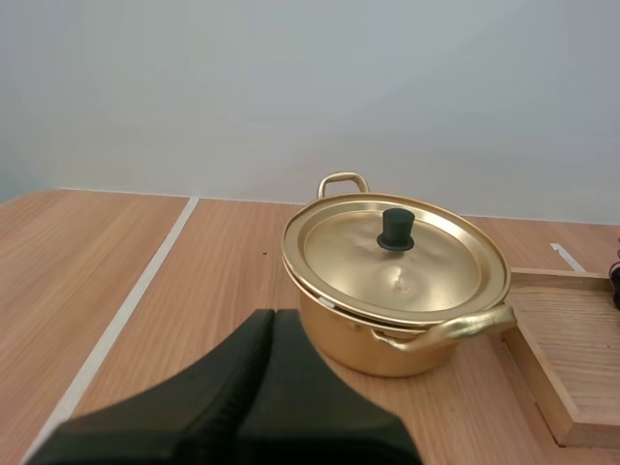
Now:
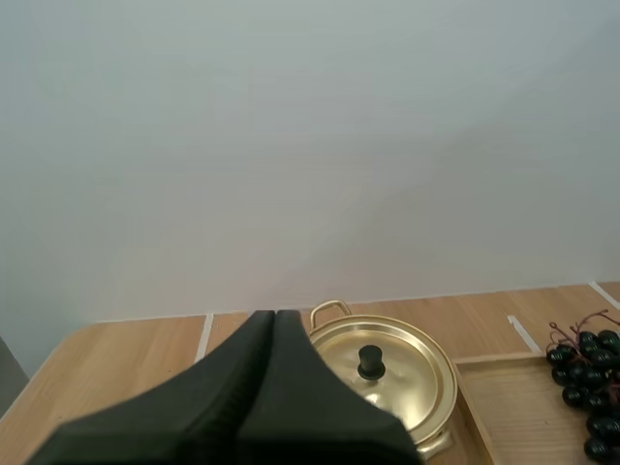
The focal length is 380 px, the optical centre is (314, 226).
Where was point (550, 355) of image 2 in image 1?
[616, 273]
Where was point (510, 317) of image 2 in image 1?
[553, 244]
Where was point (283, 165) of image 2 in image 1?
out of view
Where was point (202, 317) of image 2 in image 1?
[185, 199]
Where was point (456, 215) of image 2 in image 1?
[512, 108]
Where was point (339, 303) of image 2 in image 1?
[355, 177]
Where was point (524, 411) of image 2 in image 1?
[579, 332]
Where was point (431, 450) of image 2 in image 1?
[488, 322]
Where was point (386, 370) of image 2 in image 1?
[415, 245]
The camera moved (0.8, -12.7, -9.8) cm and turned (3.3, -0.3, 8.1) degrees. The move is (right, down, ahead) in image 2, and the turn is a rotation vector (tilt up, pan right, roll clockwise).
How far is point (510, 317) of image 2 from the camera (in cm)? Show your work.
Same point in image 1: (553, 244)
Lens distortion: small
Corrected for the turn = (553, 244) rotated by (-3.3, 0.3, -8.1) degrees = (558, 232)
Disparity in y = 232 − 317 = -85 px
Pixels from centre = 232 − 226 = 6 px
Depth = (focal length × move down − pixels from centre × move ahead) / disparity = (380 × (-12.7) − 6 × (-9.8)) / (-85) = (-4826 − (-58.8)) / (-85) = -4767.2 / (-85) = 56.1 cm
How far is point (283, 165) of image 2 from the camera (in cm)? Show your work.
Same point in image 1: out of view, so can't triangulate
Depth by eye ≈ 48.7 cm
